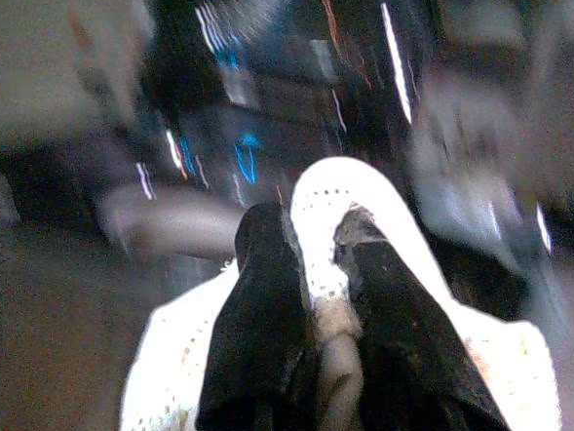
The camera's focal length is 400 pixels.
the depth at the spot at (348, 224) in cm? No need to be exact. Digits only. 8
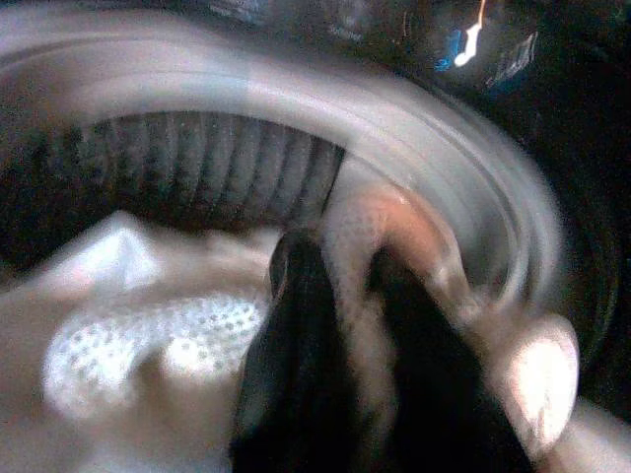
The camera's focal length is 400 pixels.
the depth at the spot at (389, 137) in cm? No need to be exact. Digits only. 44
